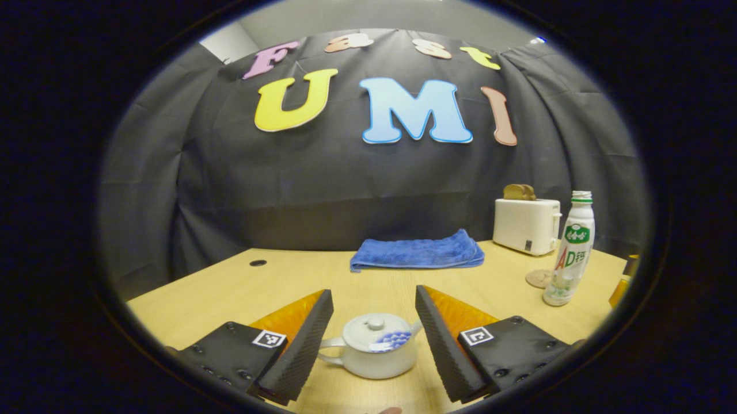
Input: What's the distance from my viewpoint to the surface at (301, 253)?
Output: Approx. 63.1 cm.
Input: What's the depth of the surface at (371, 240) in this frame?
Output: Approx. 59.2 cm.
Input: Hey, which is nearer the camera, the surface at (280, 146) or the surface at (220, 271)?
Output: The surface at (220, 271).
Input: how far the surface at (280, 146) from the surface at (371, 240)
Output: Approx. 50.4 cm.
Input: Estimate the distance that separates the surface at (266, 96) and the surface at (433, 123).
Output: Approx. 75.5 cm.
